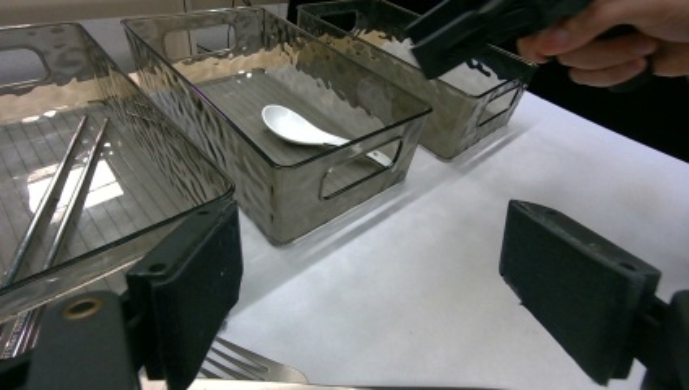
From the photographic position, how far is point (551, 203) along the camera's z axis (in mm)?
347

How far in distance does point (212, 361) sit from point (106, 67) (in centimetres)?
25.2

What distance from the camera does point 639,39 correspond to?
20.2cm

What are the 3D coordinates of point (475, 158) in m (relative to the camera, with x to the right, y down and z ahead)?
(0.143, -0.041, 0.386)

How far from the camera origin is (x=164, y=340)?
6.4cm

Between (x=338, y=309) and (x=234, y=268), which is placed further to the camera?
(x=338, y=309)

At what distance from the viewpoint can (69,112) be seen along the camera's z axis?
13.08 inches

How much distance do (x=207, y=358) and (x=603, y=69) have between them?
29.6 centimetres

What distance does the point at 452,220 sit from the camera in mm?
309

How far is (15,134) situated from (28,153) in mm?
34

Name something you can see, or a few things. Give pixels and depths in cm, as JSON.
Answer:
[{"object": "metal fork", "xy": [244, 369], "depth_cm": 19.3}]

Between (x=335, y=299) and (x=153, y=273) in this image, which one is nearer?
(x=153, y=273)

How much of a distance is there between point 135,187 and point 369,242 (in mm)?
189

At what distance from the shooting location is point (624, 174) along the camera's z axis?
410 millimetres

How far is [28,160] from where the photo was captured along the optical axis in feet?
0.920

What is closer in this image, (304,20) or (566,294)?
(566,294)

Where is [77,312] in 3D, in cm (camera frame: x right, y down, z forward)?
(-4.5, 2.0, 5.9)

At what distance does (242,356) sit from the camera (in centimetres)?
19.9
